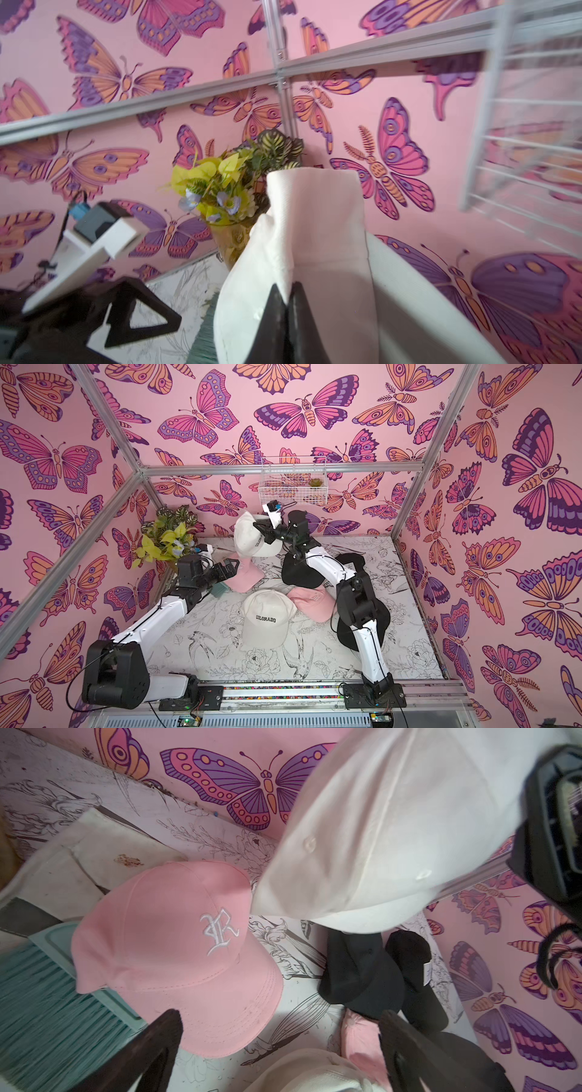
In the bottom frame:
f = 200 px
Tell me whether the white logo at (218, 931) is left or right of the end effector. Left
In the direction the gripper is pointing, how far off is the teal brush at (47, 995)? 0.059 meters
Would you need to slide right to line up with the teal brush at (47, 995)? No
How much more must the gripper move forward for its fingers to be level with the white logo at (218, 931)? 0.117 meters
